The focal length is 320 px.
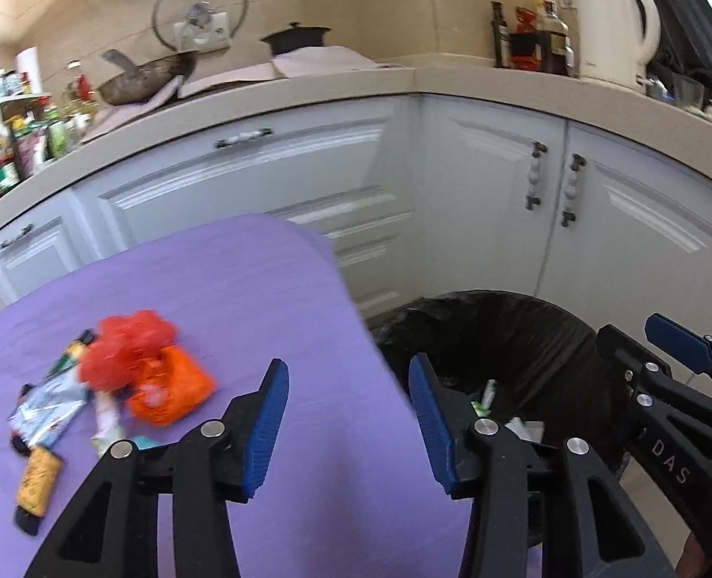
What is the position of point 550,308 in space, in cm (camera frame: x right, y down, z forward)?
(21.7, 2.2, 31.2)

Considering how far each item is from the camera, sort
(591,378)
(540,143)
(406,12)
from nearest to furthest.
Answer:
(591,378) → (540,143) → (406,12)

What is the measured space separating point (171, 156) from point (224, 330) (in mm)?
492

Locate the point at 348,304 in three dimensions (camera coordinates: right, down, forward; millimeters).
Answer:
(-5, 11, 241)

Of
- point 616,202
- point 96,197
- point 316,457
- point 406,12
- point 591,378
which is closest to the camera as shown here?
point 316,457

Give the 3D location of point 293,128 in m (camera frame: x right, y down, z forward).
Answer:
(-0.127, -0.330, 0.593)

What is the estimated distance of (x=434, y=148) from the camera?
2.272 feet

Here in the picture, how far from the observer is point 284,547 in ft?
0.351

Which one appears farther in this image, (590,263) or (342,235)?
(342,235)

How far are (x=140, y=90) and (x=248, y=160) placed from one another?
15.27 inches

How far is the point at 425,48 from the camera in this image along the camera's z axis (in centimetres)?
68.9

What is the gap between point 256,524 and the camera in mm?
116

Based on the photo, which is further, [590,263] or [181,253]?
[590,263]

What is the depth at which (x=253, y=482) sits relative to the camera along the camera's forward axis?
67mm

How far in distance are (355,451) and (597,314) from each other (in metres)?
0.480

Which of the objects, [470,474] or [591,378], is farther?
[591,378]

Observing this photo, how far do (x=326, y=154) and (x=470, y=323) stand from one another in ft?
1.603

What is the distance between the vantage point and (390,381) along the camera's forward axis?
18.1 cm

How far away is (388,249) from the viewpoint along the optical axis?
0.871 m

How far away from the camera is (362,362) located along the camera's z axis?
0.193m

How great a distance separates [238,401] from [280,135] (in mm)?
623

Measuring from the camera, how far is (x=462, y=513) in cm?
11.2

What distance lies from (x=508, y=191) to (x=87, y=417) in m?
0.669
